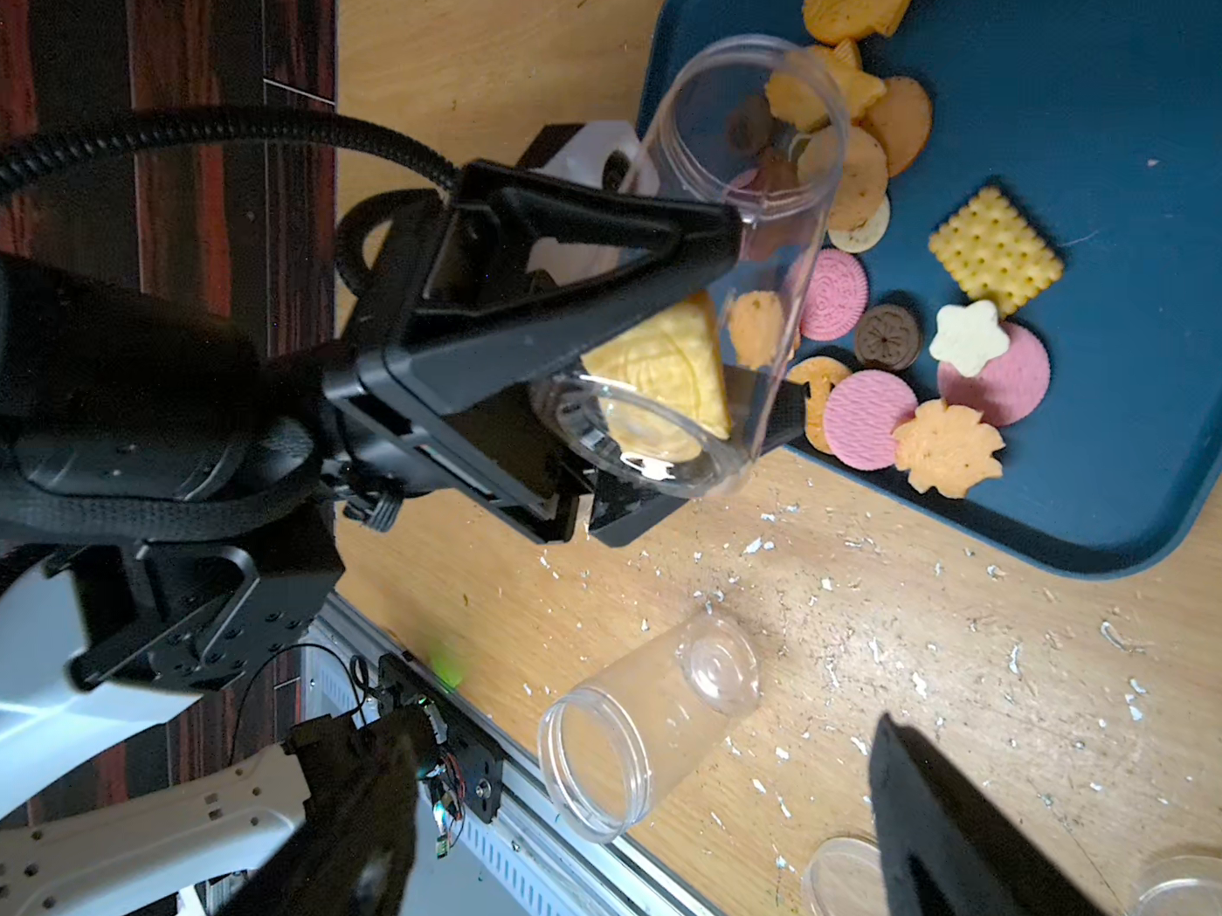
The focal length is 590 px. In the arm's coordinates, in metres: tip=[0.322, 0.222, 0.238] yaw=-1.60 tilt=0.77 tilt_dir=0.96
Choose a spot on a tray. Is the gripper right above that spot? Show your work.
Tray: at (1148, 182)
Going straight down, the gripper lands at: (943, 524)
Gap right in the image ≈ 0.063 m
Gap up in the image ≈ 0.129 m
Image right, in the arm's axes = (cos(yaw), sin(yaw)) = (cos(-1.60), sin(-1.60)) = (-0.029, -1.000)
Image up, in the arm's axes = (-sin(yaw), cos(yaw)) = (1.000, -0.029)
Move = gap right × image right + gap up × image up = 0.063 × (-0.029, -1.000) + 0.129 × (1.000, -0.029) = (0.127, -0.067) m
Target = tip + move = (0.322, 0.222) + (0.127, -0.067) = (0.449, 0.155) m
Distance to move = √(0.127² + (-0.067)²) = 0.144 m
Lined up (within 0.02 m)? 0.144 ≥ 0.02, so no
